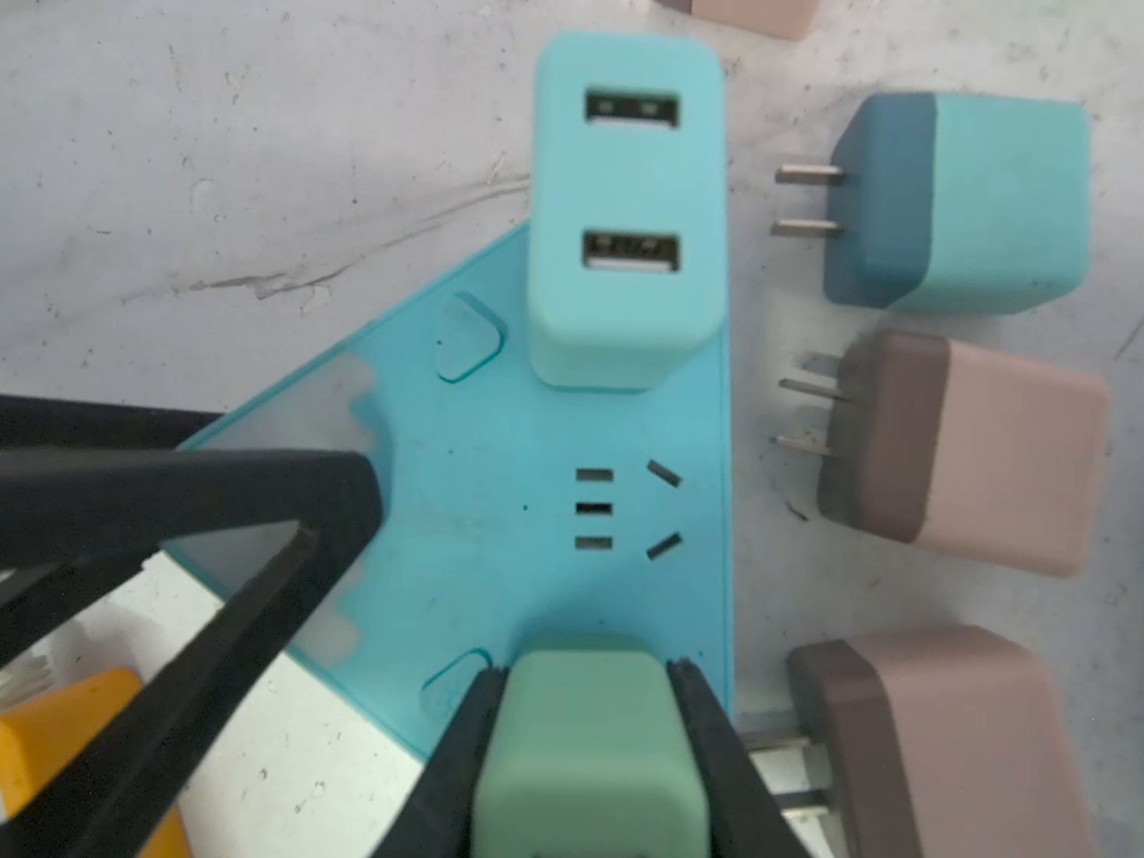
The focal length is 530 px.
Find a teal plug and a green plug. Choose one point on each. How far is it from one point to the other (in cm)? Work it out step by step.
Teal plug: at (624, 207), depth ≈ 6.7 cm
Green plug: at (589, 757), depth ≈ 6.1 cm
Difference in the image plane ≈ 6.2 cm
Depth difference = 6.7 − 6.1 = 0.6 cm
Total distance = √(difference in the image plane² + depth difference²) = √(6.2² + 0.6²) = 6.2 cm
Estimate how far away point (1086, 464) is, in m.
0.103
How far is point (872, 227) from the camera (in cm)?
11.3
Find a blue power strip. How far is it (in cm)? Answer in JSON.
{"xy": [492, 490], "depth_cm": 10.4}
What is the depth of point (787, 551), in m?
0.133
